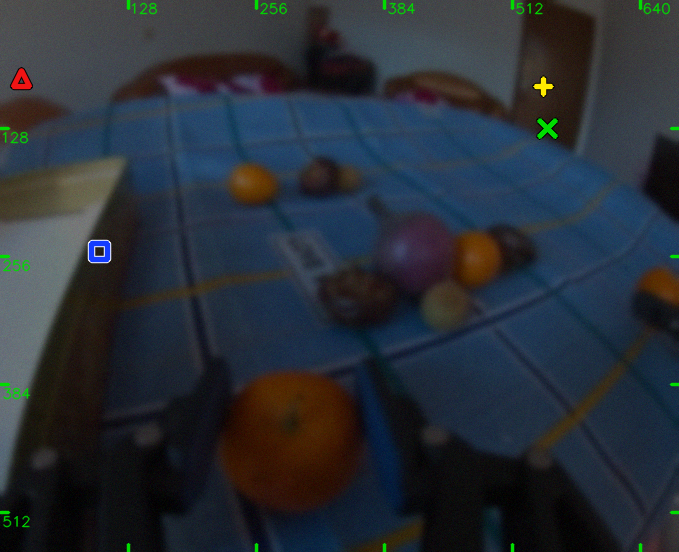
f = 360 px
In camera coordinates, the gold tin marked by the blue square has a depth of 15 centimetres.
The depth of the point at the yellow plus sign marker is 327 centimetres.
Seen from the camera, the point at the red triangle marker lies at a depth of 133 centimetres.
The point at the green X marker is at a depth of 349 centimetres.
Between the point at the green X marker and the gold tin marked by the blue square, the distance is 459 centimetres.
